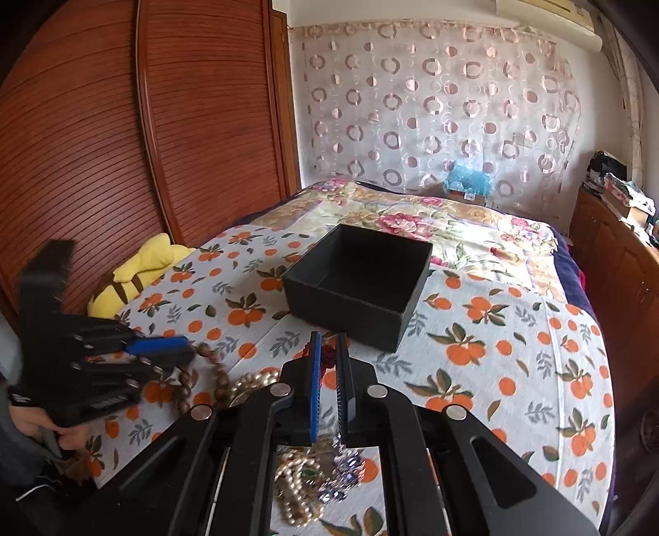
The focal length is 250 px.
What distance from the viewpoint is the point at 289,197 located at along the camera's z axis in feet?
4.528

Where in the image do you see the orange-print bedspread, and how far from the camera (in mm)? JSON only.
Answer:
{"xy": [515, 351], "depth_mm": 211}

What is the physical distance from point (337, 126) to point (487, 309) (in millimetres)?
2101

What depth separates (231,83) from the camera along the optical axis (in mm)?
809

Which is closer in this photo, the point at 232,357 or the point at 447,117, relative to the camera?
the point at 232,357

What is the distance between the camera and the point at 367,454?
6.31 inches

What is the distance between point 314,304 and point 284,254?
16.5 centimetres

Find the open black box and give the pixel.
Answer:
[354,297]

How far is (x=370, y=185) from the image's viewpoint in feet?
4.660

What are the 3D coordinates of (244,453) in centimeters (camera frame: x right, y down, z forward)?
(-2.1, 4.4, 5.0)

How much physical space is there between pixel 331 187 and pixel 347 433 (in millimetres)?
1425

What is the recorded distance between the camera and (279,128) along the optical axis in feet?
3.824

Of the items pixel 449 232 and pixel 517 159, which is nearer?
pixel 449 232

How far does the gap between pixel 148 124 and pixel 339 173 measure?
1782 mm

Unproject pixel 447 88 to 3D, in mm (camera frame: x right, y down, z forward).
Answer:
(868, -1380, 1307)

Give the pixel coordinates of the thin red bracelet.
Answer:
(328, 358)

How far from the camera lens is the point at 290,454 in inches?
5.79

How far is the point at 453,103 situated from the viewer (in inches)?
53.73

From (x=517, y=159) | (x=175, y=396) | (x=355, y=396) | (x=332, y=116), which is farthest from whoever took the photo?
(x=332, y=116)

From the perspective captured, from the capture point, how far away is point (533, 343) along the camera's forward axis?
0.212m

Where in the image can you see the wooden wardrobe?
(103, 144)
